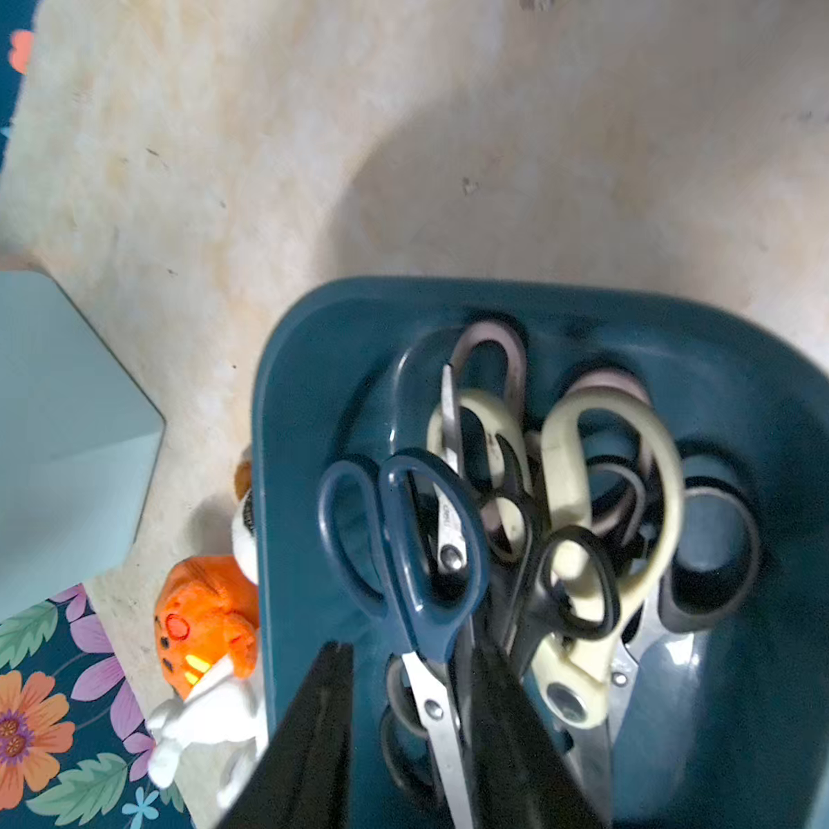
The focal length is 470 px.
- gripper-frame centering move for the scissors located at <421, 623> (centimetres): right: 0.8, down: 4.2
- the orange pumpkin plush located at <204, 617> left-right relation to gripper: left
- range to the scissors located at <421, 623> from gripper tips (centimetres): 6.4
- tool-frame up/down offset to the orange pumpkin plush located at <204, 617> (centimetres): down: 10.0
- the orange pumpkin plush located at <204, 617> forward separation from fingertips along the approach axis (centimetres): 9.9
